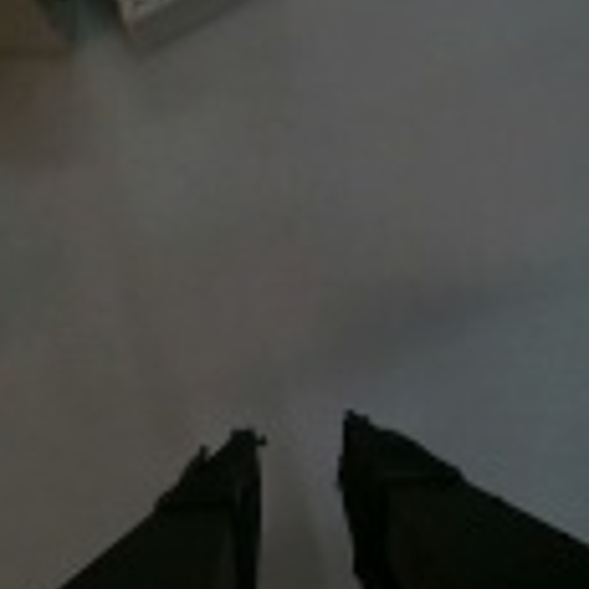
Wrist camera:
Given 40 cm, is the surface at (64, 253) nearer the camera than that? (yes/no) Yes
